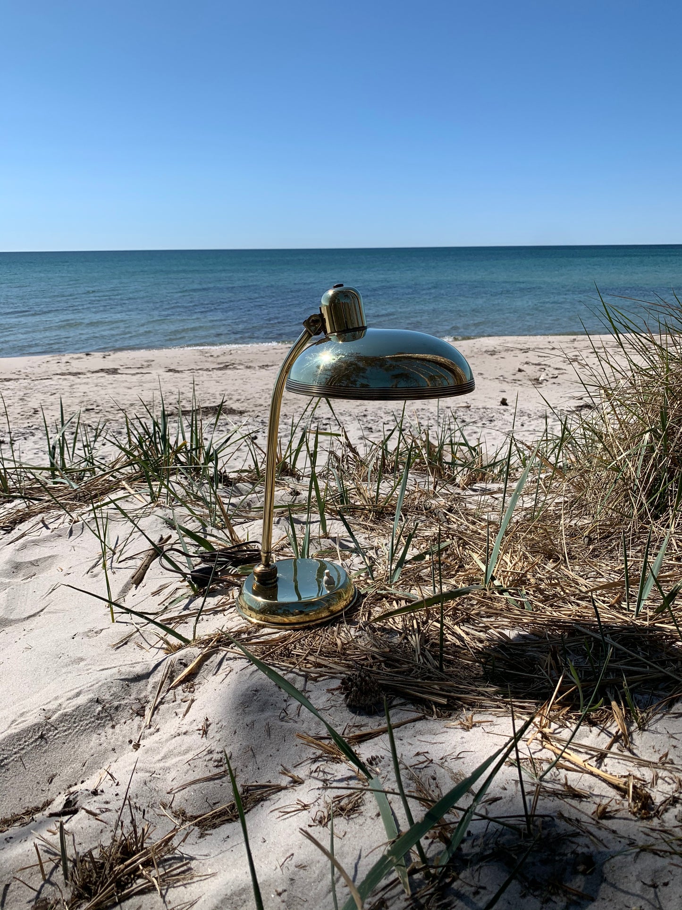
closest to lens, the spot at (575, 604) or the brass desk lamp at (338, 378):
The brass desk lamp at (338, 378).
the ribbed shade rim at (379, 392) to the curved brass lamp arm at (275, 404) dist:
0.238 m.
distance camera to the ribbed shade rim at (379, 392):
0.757 m.
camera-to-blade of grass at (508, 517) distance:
0.958 m.
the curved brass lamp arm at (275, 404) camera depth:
0.957 m.
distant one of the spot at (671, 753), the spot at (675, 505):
The spot at (675, 505).
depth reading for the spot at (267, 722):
0.846 m.
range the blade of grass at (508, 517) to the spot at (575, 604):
0.186 m.
